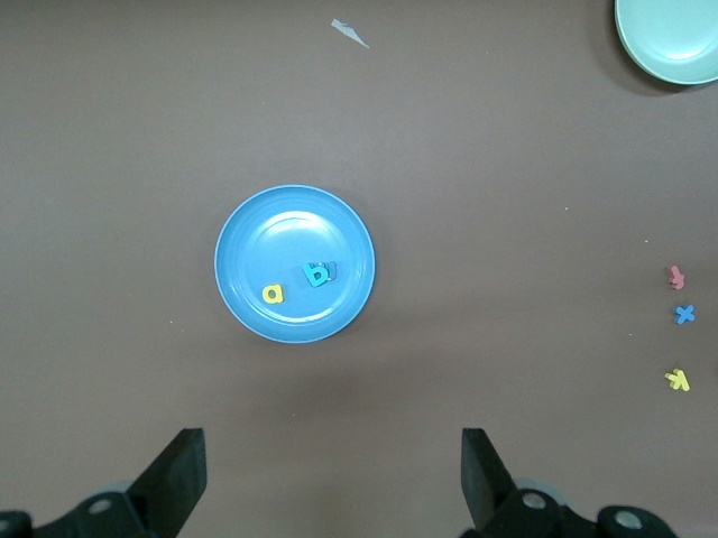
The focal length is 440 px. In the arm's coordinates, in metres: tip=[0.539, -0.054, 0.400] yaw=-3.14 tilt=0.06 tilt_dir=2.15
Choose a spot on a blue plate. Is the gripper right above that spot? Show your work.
Blue plate: at (292, 224)
Where the gripper would land: (344, 279)
Error right in the picture ≈ -0.063 m
Error up in the picture ≈ 0.071 m
Picture right, in the arm's axes = (cos(yaw), sin(yaw)) = (cos(-3.14), sin(-3.14)) = (-1.000, -0.002)
Picture up, in the arm's axes = (-sin(yaw), cos(yaw)) = (0.002, -1.000)
Move = error right × picture right + error up × picture up = -0.063 × (-1.000, -0.002) + 0.071 × (0.002, -1.000) = (0.063, -0.071) m
Target = tip + move = (0.539, -0.054) + (0.063, -0.071) = (0.602, -0.125) m
Length of the move = √(0.063² + (-0.071)²) = 0.095 m
Lined up (within 0.02 m)? 0.095 ≥ 0.02, so no
